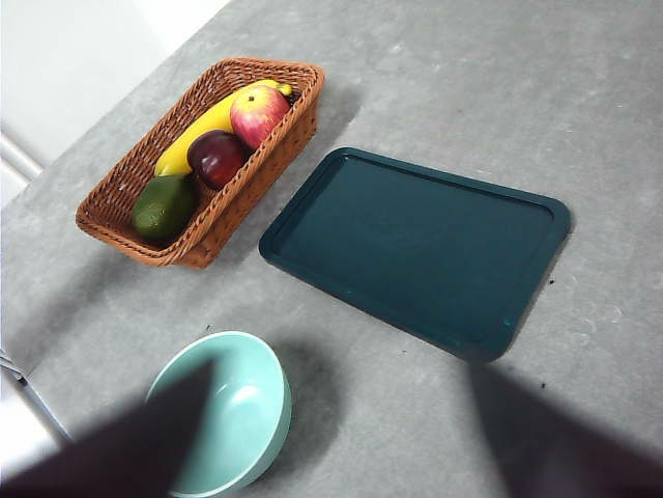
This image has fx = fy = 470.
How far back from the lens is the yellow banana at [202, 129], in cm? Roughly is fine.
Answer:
55 centimetres or so.
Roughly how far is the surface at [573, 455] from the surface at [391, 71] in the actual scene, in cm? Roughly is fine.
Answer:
Around 58 centimetres, point to point.
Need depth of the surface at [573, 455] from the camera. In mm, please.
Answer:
73 millimetres.
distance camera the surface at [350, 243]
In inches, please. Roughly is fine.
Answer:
18 inches or so.
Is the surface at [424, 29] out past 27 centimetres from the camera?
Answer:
yes
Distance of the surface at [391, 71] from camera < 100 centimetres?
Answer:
yes
